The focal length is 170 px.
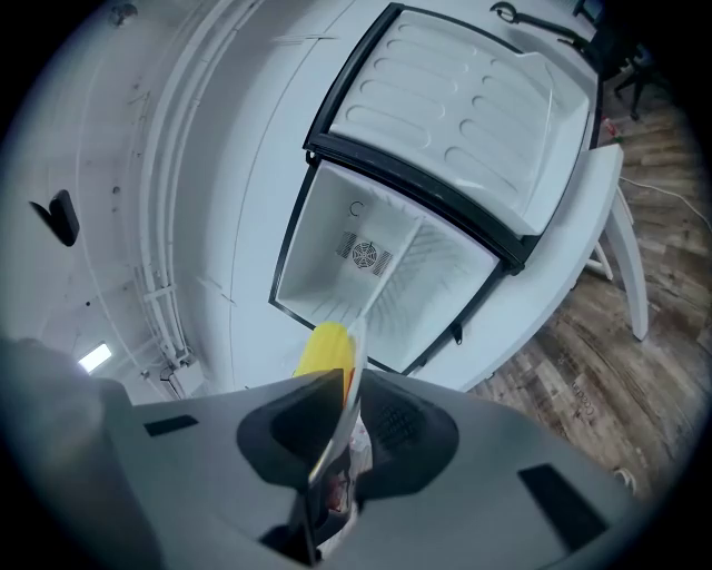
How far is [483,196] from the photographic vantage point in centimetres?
19.1

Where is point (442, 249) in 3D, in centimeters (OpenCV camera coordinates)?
(28.8, -11.1, 48.2)

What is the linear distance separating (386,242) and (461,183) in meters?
0.33

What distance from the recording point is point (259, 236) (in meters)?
1.18

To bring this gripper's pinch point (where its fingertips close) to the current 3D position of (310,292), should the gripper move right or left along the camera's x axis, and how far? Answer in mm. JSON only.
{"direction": "left", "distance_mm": 124}

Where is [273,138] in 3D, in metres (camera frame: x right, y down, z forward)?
(-0.534, -1.020, 0.883)

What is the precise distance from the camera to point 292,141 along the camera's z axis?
0.87 metres

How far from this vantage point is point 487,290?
30.0 cm

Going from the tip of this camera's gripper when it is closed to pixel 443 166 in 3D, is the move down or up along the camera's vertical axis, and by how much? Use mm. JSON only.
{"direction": "up", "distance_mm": 237}

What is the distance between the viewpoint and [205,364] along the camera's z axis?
99.29 inches

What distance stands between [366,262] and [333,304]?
18.0cm

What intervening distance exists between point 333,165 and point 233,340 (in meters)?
2.30

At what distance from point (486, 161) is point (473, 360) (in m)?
0.36

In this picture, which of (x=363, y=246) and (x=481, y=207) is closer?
(x=481, y=207)

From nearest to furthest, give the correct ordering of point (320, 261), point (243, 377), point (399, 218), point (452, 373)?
point (452, 373)
point (399, 218)
point (320, 261)
point (243, 377)

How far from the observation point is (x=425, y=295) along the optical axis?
0.54 metres

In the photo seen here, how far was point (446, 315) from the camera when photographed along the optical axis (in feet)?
1.20

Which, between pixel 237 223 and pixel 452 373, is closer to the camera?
pixel 452 373

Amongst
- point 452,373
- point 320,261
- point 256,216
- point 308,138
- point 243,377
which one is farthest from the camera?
point 243,377

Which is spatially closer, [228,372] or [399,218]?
[399,218]

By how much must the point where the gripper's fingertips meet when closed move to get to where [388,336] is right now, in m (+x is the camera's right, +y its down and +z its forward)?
(0.134, 0.116, 0.426)

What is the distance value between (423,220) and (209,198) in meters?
1.81

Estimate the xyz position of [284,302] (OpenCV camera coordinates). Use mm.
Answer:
(-188, 48, 460)

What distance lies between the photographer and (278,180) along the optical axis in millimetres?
988

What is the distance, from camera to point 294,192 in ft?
3.24

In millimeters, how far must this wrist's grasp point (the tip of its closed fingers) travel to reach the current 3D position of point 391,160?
285

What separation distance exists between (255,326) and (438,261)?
5.695 ft
